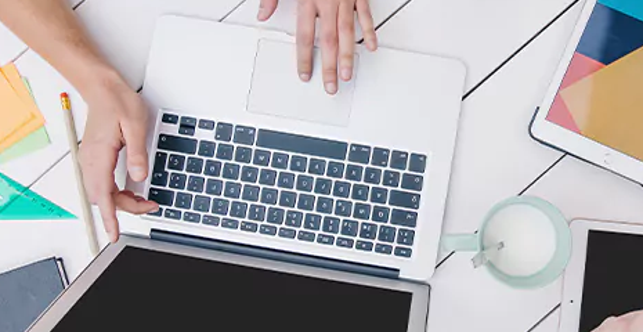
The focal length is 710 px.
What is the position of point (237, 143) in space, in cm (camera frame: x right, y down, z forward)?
(-10, -3, 90)

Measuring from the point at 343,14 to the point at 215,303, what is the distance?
0.38 meters

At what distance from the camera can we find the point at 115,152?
899 millimetres

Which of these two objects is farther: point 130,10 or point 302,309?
point 130,10

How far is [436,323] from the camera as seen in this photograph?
34.5 inches

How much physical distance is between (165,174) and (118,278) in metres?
0.15

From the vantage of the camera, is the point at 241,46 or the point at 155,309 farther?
the point at 241,46

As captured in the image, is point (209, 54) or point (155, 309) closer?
point (155, 309)

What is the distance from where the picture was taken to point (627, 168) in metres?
0.83

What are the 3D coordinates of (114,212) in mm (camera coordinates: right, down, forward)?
(-239, 55, 886)

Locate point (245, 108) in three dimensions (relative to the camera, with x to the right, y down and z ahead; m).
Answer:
(-0.09, -0.07, 0.91)

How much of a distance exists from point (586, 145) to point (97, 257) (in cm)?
59

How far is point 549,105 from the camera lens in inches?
33.6

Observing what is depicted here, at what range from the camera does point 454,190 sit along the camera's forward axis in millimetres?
880

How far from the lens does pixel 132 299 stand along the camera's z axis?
2.59ft

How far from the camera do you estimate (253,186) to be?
0.89 metres

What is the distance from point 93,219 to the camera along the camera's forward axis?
951 millimetres

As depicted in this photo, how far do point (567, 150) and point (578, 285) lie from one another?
168mm

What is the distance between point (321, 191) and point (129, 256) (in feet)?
0.75

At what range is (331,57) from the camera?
0.88 meters

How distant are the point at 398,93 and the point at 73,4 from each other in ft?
1.45
